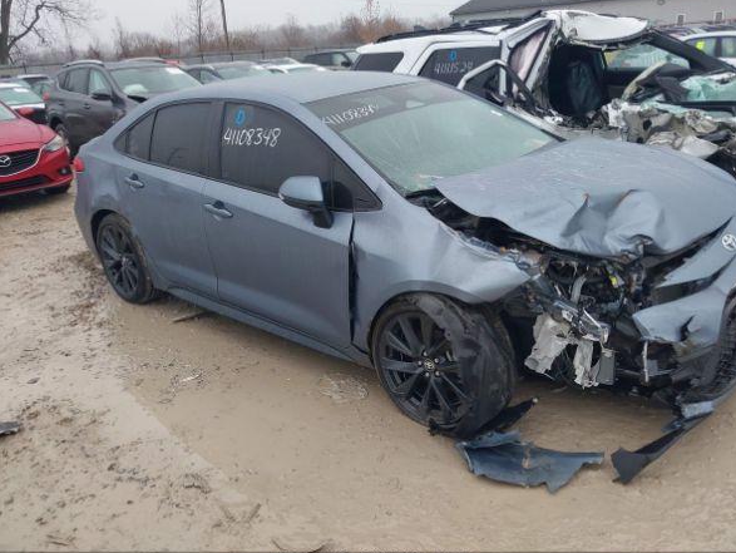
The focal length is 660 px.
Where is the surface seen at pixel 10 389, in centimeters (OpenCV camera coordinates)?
(-221, 70, 411)

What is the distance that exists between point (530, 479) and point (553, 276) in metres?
0.91

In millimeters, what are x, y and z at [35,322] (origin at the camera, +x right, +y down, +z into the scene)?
(-2539, 354, 5076)

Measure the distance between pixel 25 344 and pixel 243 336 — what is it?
158 cm

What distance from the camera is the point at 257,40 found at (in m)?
47.6

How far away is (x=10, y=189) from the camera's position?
27.1 ft

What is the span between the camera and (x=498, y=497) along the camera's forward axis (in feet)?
9.40

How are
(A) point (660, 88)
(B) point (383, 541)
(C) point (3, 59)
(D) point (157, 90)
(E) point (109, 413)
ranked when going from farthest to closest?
(C) point (3, 59)
(D) point (157, 90)
(A) point (660, 88)
(E) point (109, 413)
(B) point (383, 541)

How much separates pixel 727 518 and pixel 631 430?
64 cm

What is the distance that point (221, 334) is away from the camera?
4.64m

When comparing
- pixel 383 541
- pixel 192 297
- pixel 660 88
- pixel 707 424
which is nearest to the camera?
pixel 383 541

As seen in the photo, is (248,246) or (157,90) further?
(157,90)

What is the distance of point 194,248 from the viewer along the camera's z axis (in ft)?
13.9

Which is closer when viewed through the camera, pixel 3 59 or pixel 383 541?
pixel 383 541

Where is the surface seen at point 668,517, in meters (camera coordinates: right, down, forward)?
(1.21, 0.97, 2.64)

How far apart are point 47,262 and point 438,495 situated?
5.07 metres

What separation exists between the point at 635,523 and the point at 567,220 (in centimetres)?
128

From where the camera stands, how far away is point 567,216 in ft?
9.54

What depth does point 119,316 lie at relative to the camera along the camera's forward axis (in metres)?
5.07

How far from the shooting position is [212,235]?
403cm

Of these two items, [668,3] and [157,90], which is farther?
[668,3]

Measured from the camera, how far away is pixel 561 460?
298cm

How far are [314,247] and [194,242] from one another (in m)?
1.10
